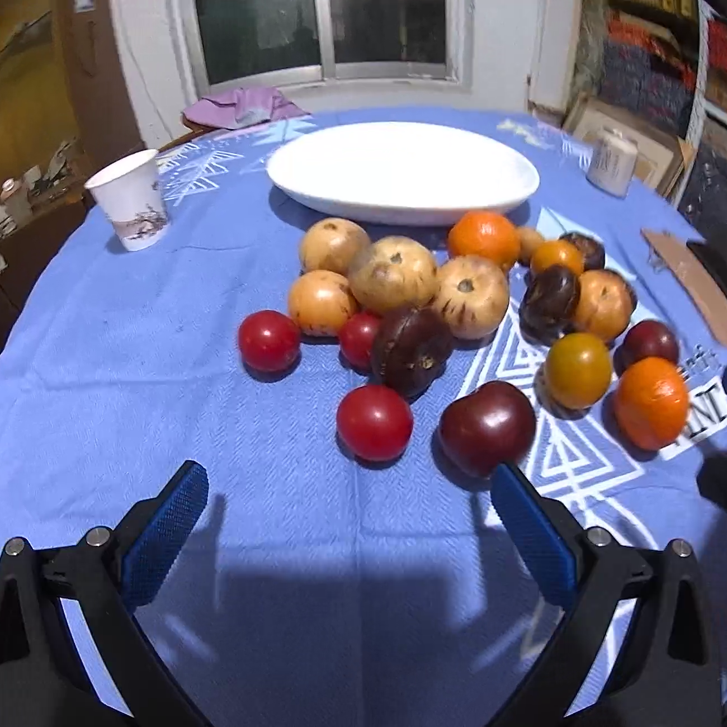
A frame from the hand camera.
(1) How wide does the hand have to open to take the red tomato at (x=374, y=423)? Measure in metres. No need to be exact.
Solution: The red tomato at (x=374, y=423): about 0.03 metres.
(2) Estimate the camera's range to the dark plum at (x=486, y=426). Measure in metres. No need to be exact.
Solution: 0.12 metres or so.
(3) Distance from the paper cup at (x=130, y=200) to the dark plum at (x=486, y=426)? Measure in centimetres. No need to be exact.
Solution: Looks like 31 centimetres.
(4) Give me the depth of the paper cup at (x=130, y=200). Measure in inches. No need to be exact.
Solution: I'd estimate 9 inches.
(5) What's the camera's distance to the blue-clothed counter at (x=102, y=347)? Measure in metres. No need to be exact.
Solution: 0.19 metres or so.
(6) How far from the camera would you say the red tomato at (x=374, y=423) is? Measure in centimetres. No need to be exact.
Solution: Roughly 13 centimetres from the viewpoint.
